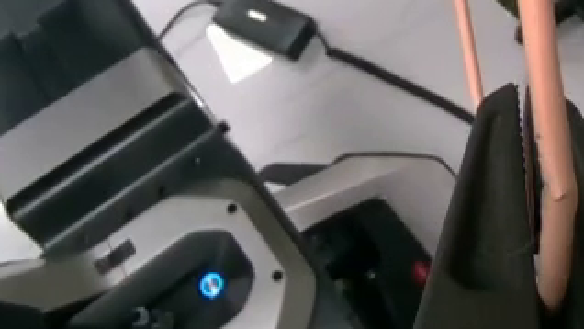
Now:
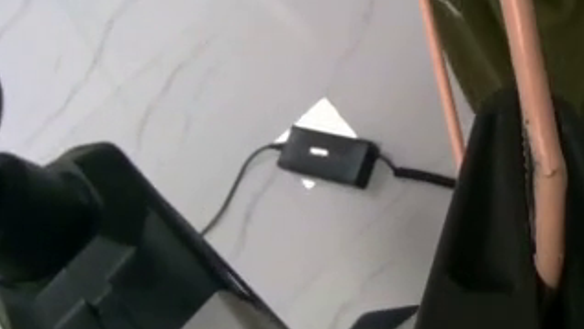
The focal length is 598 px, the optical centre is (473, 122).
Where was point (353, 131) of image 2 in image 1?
[295, 5]
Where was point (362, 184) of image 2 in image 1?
[294, 56]
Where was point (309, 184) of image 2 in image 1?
[241, 45]
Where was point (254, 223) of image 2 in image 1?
hidden
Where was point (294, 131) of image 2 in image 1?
out of view
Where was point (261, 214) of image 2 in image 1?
[185, 64]
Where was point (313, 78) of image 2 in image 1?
out of view
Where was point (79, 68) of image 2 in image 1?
out of view
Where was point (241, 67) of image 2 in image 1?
out of view
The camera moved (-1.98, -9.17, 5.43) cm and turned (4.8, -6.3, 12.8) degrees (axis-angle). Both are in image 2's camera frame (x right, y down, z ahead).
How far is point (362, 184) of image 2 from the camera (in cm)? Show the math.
Same point in image 1: (294, 56)
Lens distortion: small
Corrected for the turn = (294, 56) rotated by (-4.8, 6.3, -12.8) degrees = (359, 140)
Shift in y = 140 - 184 = -44 px
Pixels from centre = 140 - 122 = 18 px
Depth = (focal length * move down - pixels from centre * move ahead) / shift = (598 * (-9.17) - 18 * 5.43) / (-44) = (-5483.66 - 97.74) / (-44) = -5581.4 / (-44) = 126.8 cm
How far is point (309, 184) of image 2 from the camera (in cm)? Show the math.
Same point in image 1: (241, 45)
Lens distortion: small
Corrected for the turn = (241, 45) rotated by (-4.8, 6.3, -12.8) degrees = (309, 141)
Shift in y = 141 - 184 = -43 px
Pixels from centre = 141 - 122 = 19 px
Depth = (focal length * move down - pixels from centre * move ahead) / shift = (598 * (-9.17) - 19 * 5.43) / (-43) = (-5483.66 - 103.17) / (-43) = -5586.83 / (-43) = 129.9 cm
